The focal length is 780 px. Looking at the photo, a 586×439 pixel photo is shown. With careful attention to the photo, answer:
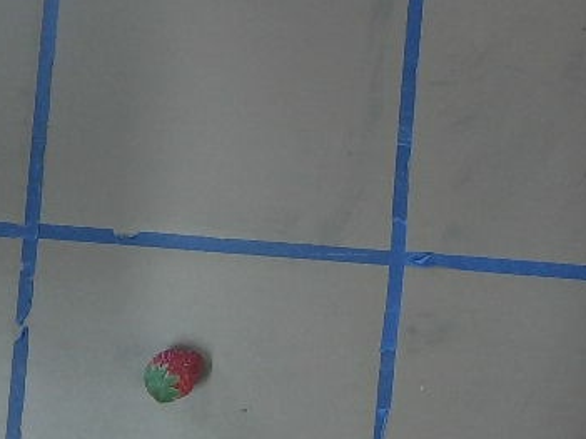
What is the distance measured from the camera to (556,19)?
511 mm

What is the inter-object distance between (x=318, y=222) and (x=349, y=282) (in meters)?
0.04

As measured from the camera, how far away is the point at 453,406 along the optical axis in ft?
1.69

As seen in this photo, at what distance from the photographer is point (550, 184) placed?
1.681 feet

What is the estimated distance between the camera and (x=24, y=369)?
1.717 ft

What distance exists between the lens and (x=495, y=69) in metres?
0.51

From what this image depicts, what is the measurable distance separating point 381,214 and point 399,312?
6.7 cm

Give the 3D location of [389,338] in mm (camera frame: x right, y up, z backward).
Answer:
(65, -79, -517)

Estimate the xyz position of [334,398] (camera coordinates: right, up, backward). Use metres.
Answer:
(0.028, -0.119, -0.518)

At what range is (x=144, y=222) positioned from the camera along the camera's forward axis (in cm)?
52.1

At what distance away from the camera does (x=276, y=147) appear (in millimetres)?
517

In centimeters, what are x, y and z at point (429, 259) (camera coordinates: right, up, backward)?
(9.2, -2.7, -51.5)

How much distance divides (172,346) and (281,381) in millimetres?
76

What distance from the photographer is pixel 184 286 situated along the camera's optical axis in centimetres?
52.0

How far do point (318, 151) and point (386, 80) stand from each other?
0.07 meters

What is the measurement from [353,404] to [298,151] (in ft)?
0.57

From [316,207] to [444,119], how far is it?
0.10m

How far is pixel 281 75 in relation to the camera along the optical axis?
517 millimetres
